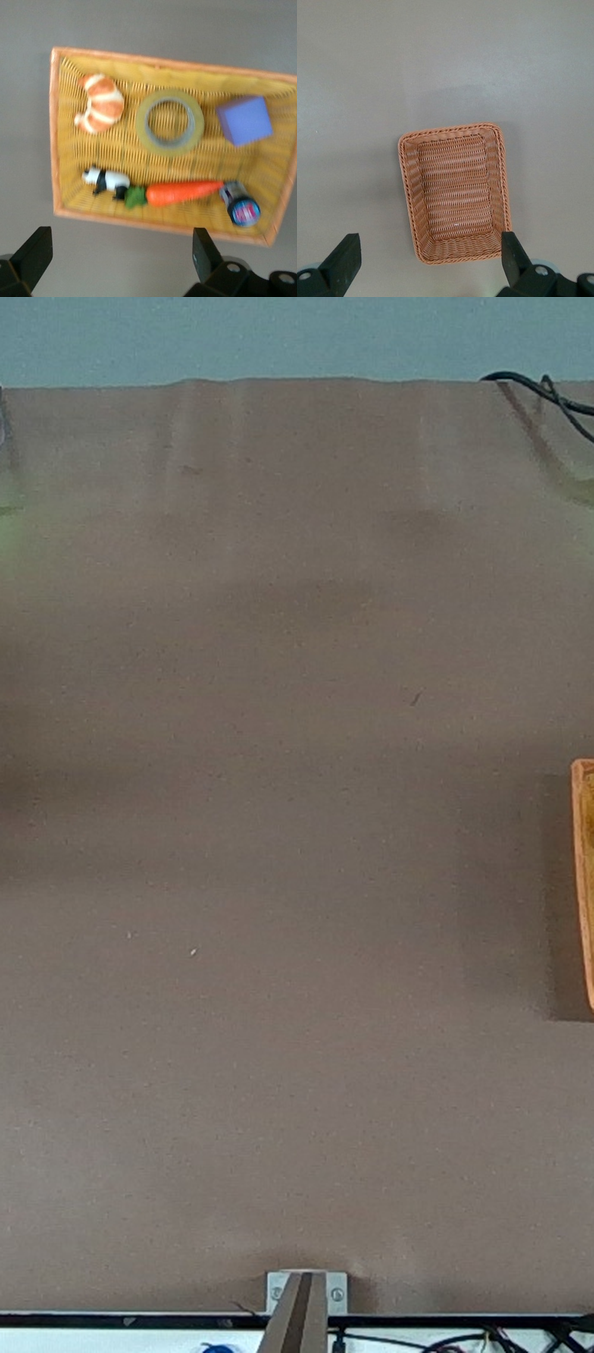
* **camera range to the tape at (x=169, y=145):** 0.41 metres.
* **distance from the tape at (x=169, y=145) to the tray at (x=185, y=65):** 0.13 metres.
* **distance from camera to the spot at (x=221, y=84):** 0.39 metres.
* **depth of the tray at (x=185, y=65):** 0.35 metres.
* **the spot at (x=107, y=240) depth (from camera):** 0.51 metres.
* **depth to the spot at (x=165, y=117):** 0.43 metres.
* **the spot at (x=249, y=262) vs the spot at (x=192, y=123) closest:** The spot at (x=192, y=123).
* **the spot at (x=14, y=236) depth estimate:** 0.51 metres.
